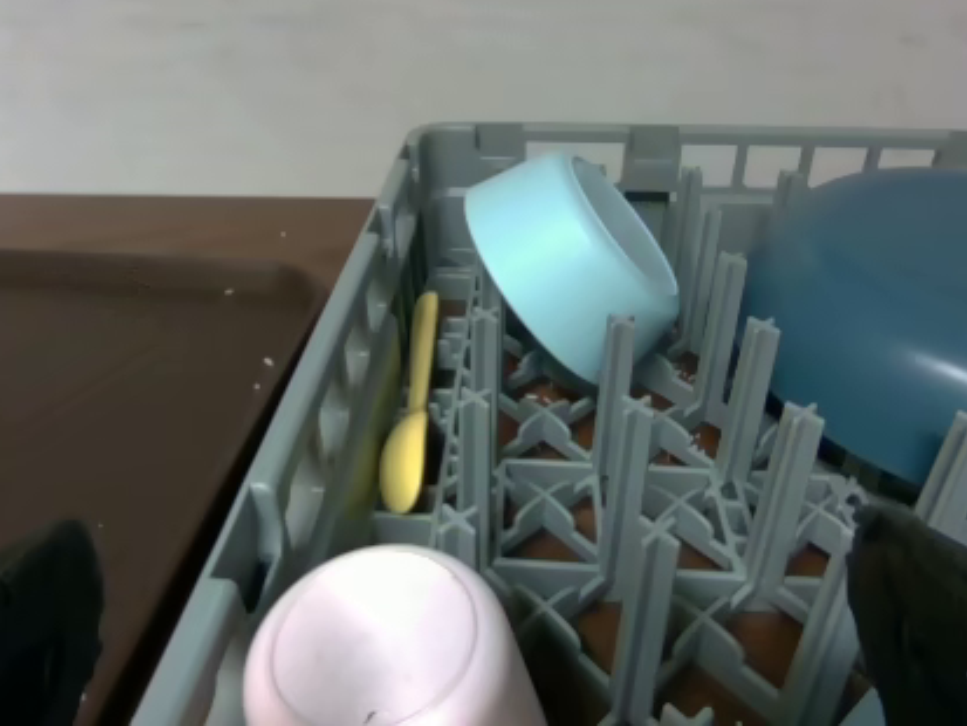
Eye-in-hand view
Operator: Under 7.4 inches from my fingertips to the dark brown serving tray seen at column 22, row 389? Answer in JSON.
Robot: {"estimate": false}
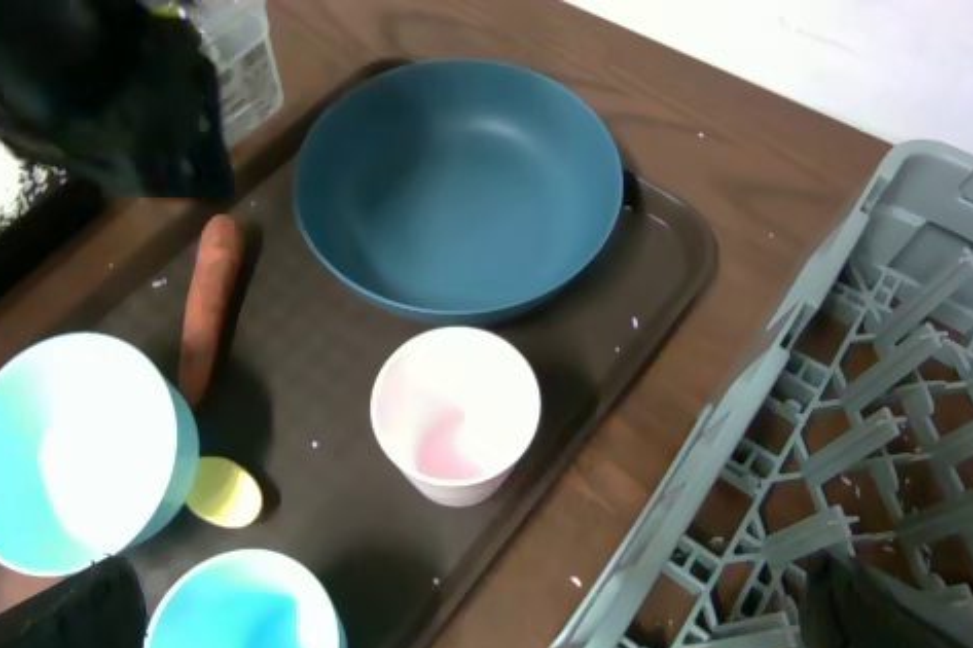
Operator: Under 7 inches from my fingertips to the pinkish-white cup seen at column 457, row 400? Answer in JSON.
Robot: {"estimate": false}
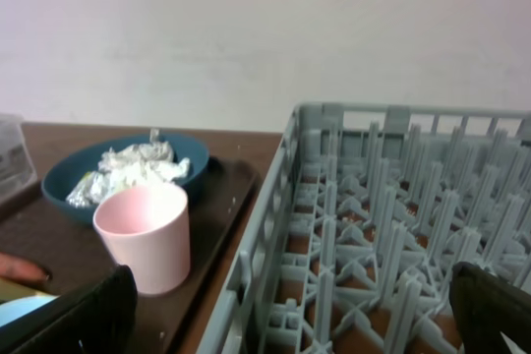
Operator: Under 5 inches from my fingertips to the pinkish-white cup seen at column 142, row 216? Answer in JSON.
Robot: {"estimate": false}
